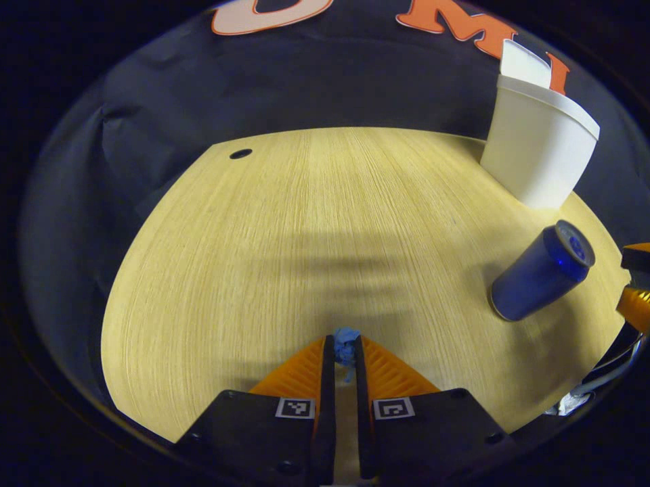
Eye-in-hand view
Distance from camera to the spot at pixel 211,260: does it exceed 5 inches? Yes
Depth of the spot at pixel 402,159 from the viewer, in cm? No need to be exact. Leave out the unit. 37
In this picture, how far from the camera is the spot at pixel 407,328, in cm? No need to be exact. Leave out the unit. 18
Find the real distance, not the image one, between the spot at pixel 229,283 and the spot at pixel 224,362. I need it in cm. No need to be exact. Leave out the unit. 10
